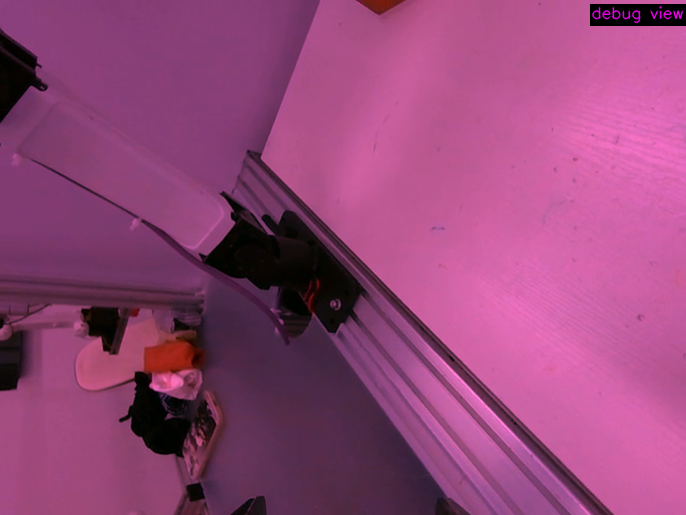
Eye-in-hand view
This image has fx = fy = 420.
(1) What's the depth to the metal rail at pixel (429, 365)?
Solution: 38.2 cm.
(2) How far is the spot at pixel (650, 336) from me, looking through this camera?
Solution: 26.2 cm.
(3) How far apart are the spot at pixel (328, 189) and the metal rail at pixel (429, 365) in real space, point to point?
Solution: 22.9 cm.
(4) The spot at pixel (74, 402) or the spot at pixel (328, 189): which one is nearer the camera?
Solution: The spot at pixel (328, 189).
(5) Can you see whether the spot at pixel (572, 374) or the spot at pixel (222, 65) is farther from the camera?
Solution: The spot at pixel (222, 65).
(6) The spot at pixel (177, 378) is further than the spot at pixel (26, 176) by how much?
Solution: 12.9 cm.
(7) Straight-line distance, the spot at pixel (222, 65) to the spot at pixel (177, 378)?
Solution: 46.1 cm.
